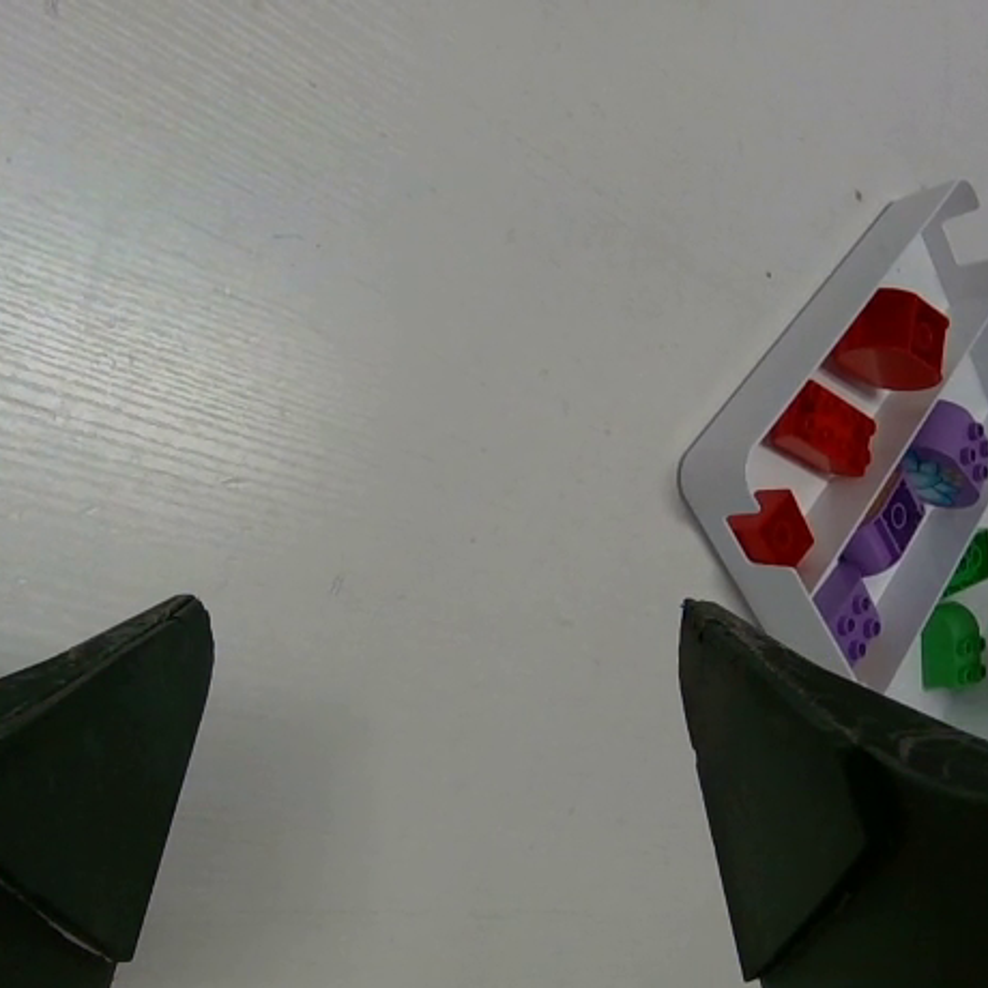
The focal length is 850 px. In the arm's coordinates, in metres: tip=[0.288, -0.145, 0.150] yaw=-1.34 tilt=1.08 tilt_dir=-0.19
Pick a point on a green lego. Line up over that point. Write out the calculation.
Green lego: pixel (952, 645)
Where the gripper would land: (187, 594)
Gap right in the image ≈ 0.426 m
Gap up in the image ≈ -0.037 m
Image right, in the arm's axes = (cos(yaw), sin(yaw)) = (cos(-1.34), sin(-1.34)) = (0.229, -0.973)
Image up, in the arm's axes = (-sin(yaw), cos(yaw)) = (0.973, 0.229)
Move = gap right × image right + gap up × image up = 0.426 × (0.229, -0.973) + (-0.037) × (0.973, 0.229) = (0.062, -0.423) m
Goal = tip + move = (0.288, -0.145) + (0.062, -0.423) = (0.350, -0.568) m
Distance to move = √(0.062² + (-0.423)²) = 0.428 m
Lined up before moving (within 0.02 m)? 0.428 ≥ 0.02, so no
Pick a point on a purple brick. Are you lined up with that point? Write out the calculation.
Purple brick: pixel (881, 542)
Where the gripper would land: (187, 594)
Gap right in the image ≈ 0.346 m
Gap up in the image ≈ 0.020 m
Image right, in the arm's axes = (cos(yaw), sin(yaw)) = (cos(-1.34), sin(-1.34)) = (0.229, -0.973)
Image up, in the arm's axes = (-sin(yaw), cos(yaw)) = (0.973, 0.229)
Move = gap right × image right + gap up × image up = 0.346 × (0.229, -0.973) + 0.020 × (0.973, 0.229) = (0.099, -0.332) m
Goal = tip + move = (0.288, -0.145) + (0.099, -0.332) = (0.387, -0.477) m
Distance to move = √(0.099² + (-0.332)²) = 0.346 m
Lined up (within 0.02 m)? 0.346 ≥ 0.02, so no
